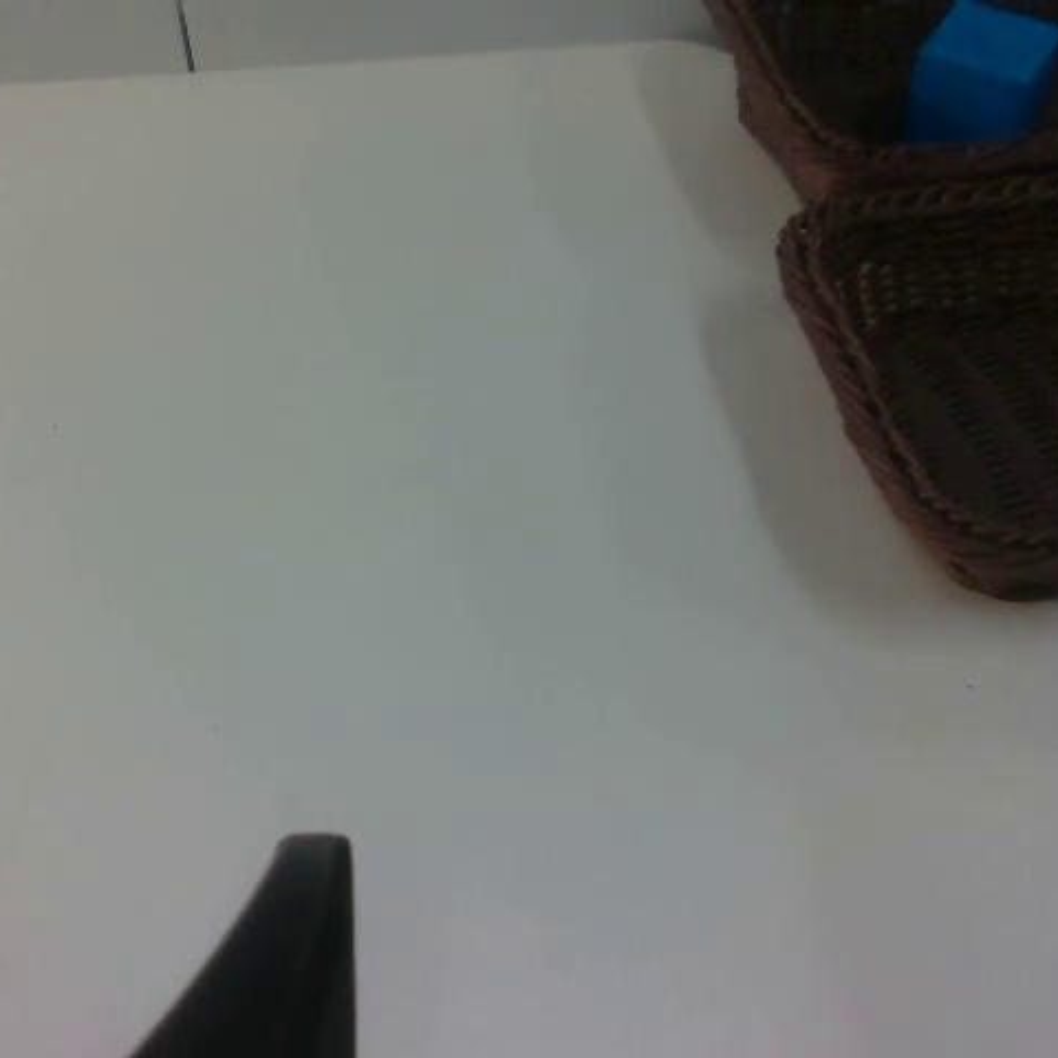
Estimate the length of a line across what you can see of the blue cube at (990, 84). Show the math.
Actual size ≈ 5.6 cm
Opposite edges: (914, 62), (1041, 100)
Size in the image = √((1041 − 914)² + (100 − 62)²) = 133 px
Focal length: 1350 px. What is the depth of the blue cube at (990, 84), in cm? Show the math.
Depth = focal length × actual size / size in the image = 1350 × 5.6 / 133 = 56.8 cm
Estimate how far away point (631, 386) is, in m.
0.574
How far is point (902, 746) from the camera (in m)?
0.455
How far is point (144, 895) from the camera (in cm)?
43.3
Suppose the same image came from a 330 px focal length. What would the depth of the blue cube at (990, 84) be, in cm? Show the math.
Depth = focal length × actual size / size in the image = 330 × 5.6 / 133 = 13.9 cm
